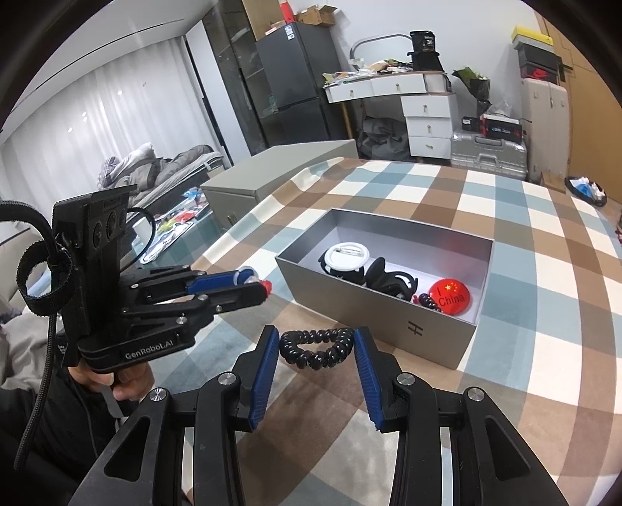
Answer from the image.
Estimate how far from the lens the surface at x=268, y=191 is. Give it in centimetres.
The camera is 49.4 centimetres from the surface at x=268, y=191.
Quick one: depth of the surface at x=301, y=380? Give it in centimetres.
Estimated at 19.4 centimetres.
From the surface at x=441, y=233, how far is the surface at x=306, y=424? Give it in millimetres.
roughly 204 millimetres
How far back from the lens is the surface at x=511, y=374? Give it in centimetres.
13.6 centimetres or so.
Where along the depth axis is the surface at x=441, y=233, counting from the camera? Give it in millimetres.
201 millimetres.
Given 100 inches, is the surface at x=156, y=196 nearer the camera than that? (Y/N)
Y.
